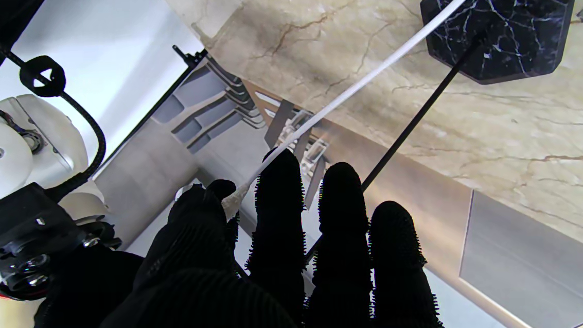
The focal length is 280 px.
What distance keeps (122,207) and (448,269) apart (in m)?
0.865

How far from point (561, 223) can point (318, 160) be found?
1.282ft

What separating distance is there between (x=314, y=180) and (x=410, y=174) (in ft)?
0.613

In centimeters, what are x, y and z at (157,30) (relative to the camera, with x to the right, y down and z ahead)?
(-66.8, -66.2, 137.3)

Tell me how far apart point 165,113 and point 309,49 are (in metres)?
0.652

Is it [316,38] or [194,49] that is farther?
[194,49]

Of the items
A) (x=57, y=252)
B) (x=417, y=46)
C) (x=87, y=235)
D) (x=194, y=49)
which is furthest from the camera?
(x=194, y=49)

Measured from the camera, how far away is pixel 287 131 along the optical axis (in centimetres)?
71.3

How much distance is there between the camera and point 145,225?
782 millimetres

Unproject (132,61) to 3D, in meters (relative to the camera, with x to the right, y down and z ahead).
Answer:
(-0.797, -0.514, 1.371)

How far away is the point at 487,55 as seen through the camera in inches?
8.50

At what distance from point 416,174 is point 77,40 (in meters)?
1.446

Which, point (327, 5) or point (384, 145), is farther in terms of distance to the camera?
point (384, 145)

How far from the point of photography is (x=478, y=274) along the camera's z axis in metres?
0.428

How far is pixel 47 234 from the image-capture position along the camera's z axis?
13.7 cm

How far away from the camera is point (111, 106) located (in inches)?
55.70

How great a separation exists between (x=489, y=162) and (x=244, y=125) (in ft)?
1.988

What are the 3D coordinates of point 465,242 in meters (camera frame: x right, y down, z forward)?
(0.270, 0.122, 0.451)

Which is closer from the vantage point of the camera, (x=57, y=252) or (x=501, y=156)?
(x=57, y=252)

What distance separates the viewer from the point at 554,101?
0.750ft

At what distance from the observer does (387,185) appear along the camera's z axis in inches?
21.29

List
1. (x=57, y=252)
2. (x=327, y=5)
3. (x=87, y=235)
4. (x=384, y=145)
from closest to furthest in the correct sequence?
(x=57, y=252)
(x=87, y=235)
(x=327, y=5)
(x=384, y=145)

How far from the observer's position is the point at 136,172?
87.0 centimetres
